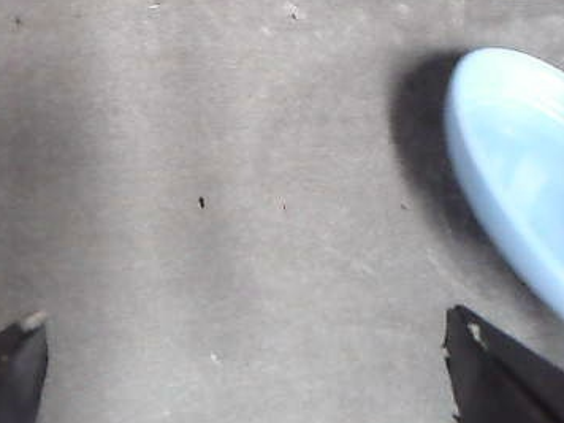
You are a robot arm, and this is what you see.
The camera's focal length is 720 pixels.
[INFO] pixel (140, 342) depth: 31.9 centimeters
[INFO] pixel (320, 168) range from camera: 37.1 centimeters
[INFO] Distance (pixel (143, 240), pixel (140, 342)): 4.6 centimeters
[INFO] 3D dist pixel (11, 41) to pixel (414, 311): 23.7 centimeters
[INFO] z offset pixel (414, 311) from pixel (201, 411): 4.9 centimeters
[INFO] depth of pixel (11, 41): 32.9 centimeters
